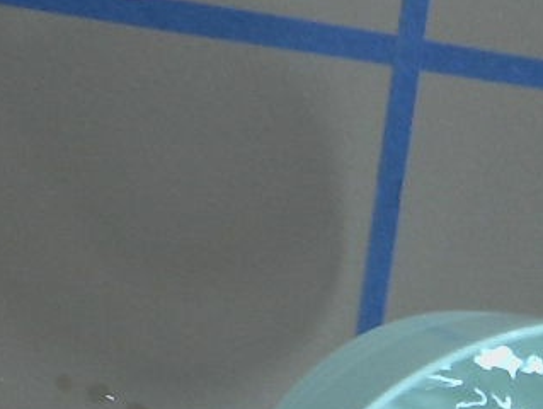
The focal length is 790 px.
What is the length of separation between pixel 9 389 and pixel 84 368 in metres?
0.023

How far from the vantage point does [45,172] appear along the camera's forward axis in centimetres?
22.7

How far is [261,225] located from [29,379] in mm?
85

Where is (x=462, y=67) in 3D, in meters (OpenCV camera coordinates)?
(0.061, -0.044, 0.263)

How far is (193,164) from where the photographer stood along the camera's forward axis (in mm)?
240

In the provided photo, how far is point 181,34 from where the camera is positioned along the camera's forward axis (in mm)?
233

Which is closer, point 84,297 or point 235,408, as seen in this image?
point 84,297

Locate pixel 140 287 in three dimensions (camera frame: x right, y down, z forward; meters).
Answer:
(-0.040, 0.025, 0.241)

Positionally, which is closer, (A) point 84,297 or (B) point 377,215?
(A) point 84,297

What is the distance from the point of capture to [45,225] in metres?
0.229

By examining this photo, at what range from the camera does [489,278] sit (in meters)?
0.278

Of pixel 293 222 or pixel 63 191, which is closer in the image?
pixel 63 191

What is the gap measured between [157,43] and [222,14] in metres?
0.021

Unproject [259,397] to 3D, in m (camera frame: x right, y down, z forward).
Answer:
(-0.004, 0.063, 0.259)

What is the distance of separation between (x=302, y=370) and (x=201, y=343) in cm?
3.6

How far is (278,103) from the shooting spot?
0.807 feet

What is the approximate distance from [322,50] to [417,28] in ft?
0.107

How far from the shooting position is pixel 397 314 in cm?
27.0

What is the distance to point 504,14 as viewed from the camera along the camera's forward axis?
265mm

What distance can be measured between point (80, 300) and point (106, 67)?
2.78 inches

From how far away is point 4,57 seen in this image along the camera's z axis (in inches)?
8.60
